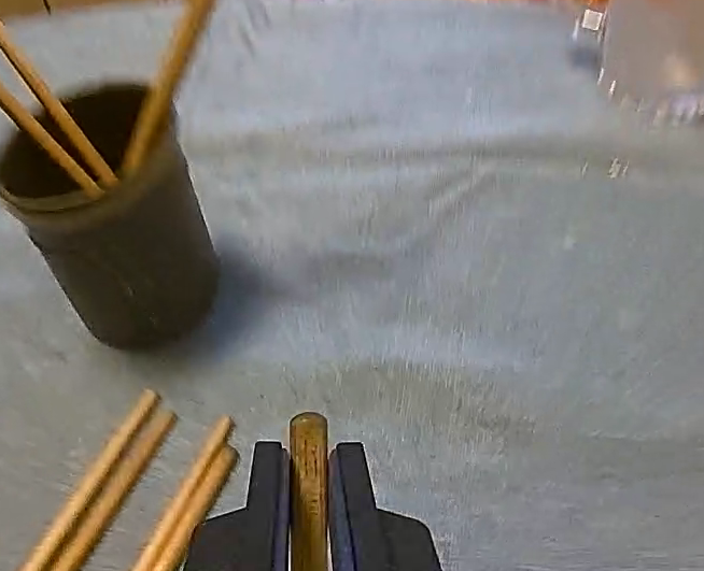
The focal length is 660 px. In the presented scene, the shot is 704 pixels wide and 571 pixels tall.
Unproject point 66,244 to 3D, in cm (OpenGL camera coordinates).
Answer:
(-11.3, 1.6, -24.5)

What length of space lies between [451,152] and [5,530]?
30.3cm

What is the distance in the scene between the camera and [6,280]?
1.107ft

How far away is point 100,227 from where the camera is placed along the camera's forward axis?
0.786 feet

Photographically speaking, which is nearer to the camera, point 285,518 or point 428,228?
point 285,518

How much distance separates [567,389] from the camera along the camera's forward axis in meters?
0.271

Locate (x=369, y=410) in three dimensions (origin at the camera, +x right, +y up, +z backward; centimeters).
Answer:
(0.8, -5.2, -27.3)

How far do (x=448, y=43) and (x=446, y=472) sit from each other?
31.4cm

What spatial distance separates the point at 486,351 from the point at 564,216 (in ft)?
0.312

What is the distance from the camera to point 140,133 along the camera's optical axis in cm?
24.7

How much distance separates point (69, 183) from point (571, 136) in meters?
0.279

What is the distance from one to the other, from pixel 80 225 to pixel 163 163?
0.040 meters

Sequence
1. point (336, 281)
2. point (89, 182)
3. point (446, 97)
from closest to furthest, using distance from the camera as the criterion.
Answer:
point (89, 182)
point (336, 281)
point (446, 97)

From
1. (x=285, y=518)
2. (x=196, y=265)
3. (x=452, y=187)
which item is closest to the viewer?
(x=285, y=518)

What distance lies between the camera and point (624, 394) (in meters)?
0.267

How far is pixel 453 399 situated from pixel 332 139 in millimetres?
184

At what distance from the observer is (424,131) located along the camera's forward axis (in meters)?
0.384

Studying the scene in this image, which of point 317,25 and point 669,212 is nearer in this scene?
point 669,212

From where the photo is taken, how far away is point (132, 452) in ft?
0.875

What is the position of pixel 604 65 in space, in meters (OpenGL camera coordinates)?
(0.167, 0.143, -0.395)

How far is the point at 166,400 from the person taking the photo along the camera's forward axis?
11.16 inches

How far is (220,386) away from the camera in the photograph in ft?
0.941

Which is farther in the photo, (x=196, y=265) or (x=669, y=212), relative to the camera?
(x=669, y=212)
